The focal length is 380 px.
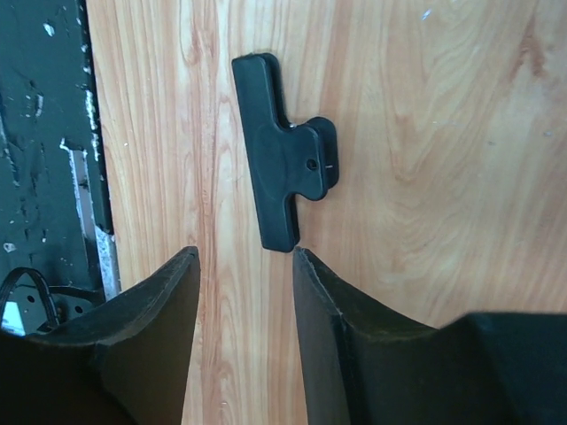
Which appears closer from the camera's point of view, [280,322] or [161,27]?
[161,27]

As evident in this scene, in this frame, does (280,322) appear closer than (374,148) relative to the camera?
No

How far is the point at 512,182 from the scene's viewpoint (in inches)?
7.20

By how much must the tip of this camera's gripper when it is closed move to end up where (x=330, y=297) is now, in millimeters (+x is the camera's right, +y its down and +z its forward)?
(32, 4, -54)

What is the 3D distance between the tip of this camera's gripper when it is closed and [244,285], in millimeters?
89

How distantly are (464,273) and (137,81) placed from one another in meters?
0.197

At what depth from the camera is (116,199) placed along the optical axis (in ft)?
0.733

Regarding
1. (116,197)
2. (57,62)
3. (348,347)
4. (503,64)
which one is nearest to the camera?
(348,347)

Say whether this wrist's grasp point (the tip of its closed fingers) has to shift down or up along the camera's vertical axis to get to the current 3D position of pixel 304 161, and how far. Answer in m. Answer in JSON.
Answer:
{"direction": "up", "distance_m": 0.041}

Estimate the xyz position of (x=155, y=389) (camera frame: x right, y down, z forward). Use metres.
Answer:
(-0.028, 0.039, 0.080)

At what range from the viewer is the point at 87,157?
0.214 meters

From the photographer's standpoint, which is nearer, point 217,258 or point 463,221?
point 463,221

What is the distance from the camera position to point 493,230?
0.193 meters

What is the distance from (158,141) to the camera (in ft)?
0.668

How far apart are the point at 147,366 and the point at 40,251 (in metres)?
0.222

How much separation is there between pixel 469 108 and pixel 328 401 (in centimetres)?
14.3

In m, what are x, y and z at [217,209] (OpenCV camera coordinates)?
(-0.038, -0.002, 0.214)

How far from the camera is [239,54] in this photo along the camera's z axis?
179 millimetres

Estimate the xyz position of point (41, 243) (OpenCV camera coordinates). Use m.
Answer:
(-0.165, 0.022, 0.243)

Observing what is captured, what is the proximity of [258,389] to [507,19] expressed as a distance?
0.251 m

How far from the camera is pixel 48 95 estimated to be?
7.91 inches

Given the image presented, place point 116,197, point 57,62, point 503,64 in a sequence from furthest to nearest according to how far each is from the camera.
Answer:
point 116,197 > point 57,62 > point 503,64

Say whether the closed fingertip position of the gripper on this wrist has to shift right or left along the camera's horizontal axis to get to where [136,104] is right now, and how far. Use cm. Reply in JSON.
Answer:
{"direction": "left", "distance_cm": 5.8}

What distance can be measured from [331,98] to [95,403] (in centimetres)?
15.9

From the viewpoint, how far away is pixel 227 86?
18.6 cm

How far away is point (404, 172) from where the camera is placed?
7.44 inches

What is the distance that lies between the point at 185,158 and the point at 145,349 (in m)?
0.146
